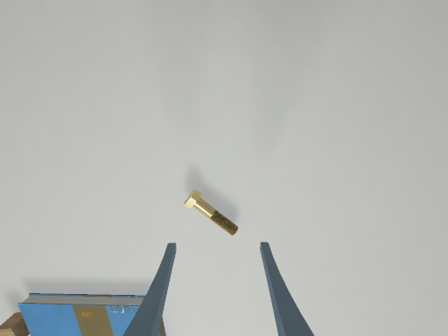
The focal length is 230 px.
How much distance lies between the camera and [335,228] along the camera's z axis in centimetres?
19.4

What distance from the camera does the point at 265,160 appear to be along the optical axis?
0.608 feet

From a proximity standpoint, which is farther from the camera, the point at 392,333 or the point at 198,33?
the point at 392,333

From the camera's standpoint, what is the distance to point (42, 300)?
0.25 meters

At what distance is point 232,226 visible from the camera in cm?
19.3

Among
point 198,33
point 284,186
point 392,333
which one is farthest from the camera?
point 392,333

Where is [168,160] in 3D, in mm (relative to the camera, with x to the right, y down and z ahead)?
(-48, -6, 195)

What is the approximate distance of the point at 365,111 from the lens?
16.7 centimetres

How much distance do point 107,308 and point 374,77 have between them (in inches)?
12.28

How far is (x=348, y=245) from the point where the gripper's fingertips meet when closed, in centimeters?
11.9

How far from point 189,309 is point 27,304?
0.17 m

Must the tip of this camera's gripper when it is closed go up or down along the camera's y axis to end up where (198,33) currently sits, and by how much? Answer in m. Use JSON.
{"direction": "up", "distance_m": 0.152}

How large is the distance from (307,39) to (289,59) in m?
0.02

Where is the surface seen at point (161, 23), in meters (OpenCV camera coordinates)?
(-0.046, -0.106, 0.167)

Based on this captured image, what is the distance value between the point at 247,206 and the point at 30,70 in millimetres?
214

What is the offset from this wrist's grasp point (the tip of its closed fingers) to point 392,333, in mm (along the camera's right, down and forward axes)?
(164, 102, 57)

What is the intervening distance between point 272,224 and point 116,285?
0.582ft

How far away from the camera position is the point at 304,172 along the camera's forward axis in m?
0.18

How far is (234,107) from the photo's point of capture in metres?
0.18

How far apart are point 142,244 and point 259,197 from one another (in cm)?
12.3

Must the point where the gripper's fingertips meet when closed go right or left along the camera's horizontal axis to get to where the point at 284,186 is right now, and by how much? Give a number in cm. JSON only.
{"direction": "right", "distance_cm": 5.5}

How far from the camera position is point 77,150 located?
7.95 inches

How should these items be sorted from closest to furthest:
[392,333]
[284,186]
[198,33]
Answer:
[198,33] → [284,186] → [392,333]

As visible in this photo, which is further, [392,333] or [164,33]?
[392,333]

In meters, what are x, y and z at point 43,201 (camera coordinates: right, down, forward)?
(-0.175, 0.033, 0.221)

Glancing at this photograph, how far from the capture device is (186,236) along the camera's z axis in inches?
8.38
